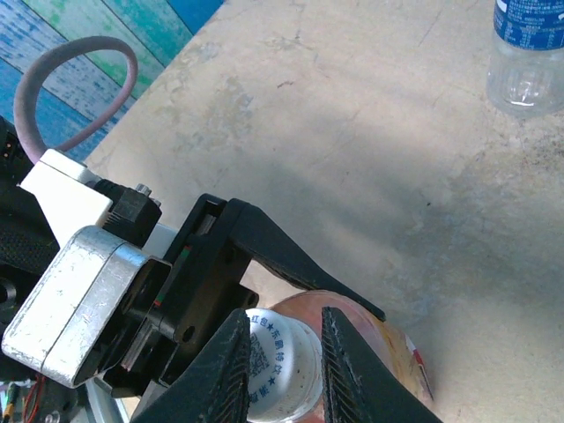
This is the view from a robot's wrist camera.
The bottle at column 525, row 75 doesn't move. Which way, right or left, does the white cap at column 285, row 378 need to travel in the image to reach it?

right

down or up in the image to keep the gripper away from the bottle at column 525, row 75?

down

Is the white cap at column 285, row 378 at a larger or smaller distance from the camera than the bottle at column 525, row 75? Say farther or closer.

closer

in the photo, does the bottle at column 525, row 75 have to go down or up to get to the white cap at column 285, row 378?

down

